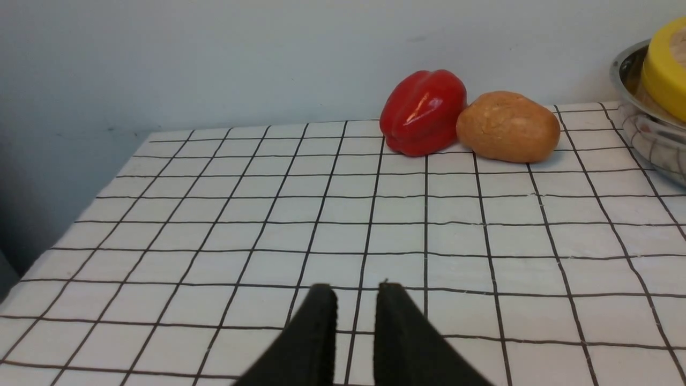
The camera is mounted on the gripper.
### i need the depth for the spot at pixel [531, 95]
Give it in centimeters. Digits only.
53.8

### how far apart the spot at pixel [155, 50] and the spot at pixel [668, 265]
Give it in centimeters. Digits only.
52.4

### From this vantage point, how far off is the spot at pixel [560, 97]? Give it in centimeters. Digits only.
53.7

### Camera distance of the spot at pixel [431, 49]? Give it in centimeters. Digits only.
51.8

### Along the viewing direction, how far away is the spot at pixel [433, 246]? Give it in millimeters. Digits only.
362

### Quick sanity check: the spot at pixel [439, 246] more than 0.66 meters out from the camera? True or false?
false

